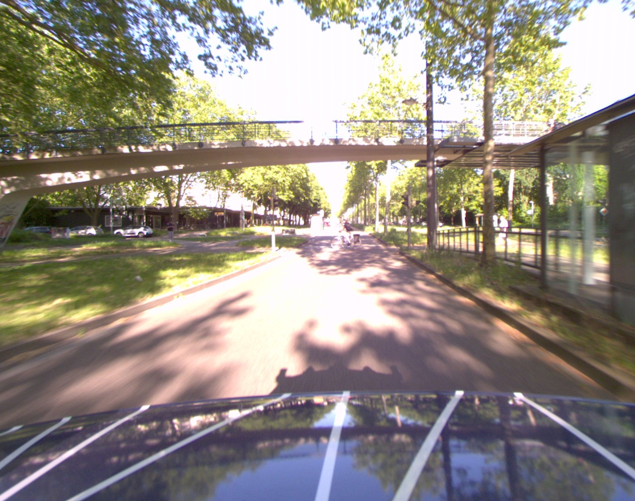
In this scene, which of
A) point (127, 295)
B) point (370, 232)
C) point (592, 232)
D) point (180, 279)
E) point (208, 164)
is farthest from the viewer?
point (370, 232)

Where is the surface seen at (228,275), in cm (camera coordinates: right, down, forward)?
(-260, 71, 1032)

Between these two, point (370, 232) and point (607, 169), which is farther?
point (370, 232)

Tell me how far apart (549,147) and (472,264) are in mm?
5626

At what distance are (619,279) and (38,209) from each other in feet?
214

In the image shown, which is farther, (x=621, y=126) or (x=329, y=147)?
(x=329, y=147)

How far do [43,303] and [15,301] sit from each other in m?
0.77

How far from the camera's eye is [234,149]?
54.5 feet

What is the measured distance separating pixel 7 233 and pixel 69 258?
7.62 m

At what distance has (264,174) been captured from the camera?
55331 millimetres

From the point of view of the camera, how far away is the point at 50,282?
928 cm

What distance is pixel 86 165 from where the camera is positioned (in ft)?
59.2

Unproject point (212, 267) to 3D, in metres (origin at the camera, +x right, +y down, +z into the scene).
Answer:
(-3.48, 0.53, 11.81)

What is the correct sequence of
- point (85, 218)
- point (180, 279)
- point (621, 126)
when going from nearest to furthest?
point (621, 126), point (180, 279), point (85, 218)

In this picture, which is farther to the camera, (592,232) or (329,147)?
(329,147)

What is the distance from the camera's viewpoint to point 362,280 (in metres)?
9.46

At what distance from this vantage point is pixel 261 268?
12.8 metres

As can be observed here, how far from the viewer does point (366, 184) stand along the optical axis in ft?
221

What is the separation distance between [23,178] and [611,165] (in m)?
23.4

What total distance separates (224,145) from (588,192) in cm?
1534

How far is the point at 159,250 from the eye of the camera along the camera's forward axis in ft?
67.3

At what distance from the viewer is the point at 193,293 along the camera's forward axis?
8.22 m

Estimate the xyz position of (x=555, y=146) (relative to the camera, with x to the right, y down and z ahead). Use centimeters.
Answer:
(338, -147, 435)
